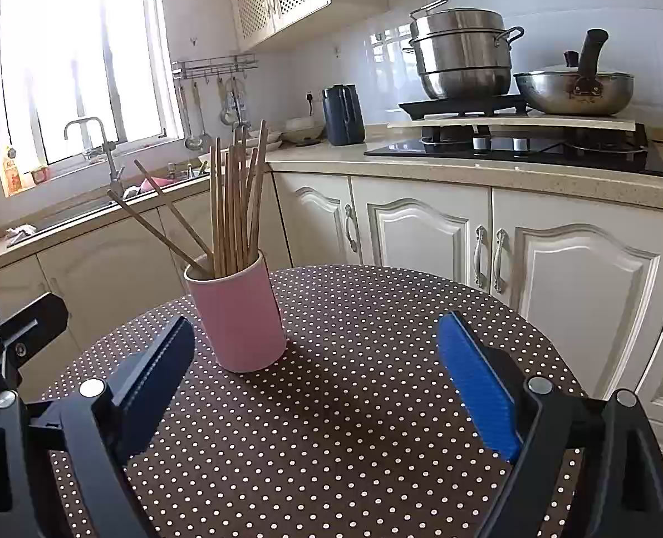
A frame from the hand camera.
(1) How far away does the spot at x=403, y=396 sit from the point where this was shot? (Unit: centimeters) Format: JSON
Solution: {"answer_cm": 28.3}
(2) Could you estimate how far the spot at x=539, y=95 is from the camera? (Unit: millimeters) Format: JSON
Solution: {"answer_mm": 597}
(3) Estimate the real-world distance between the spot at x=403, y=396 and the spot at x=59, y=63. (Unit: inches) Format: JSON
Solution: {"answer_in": 74.0}
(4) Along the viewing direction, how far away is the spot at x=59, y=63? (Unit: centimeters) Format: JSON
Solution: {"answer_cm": 102.9}
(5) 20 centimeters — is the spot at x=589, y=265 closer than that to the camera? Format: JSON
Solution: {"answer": false}
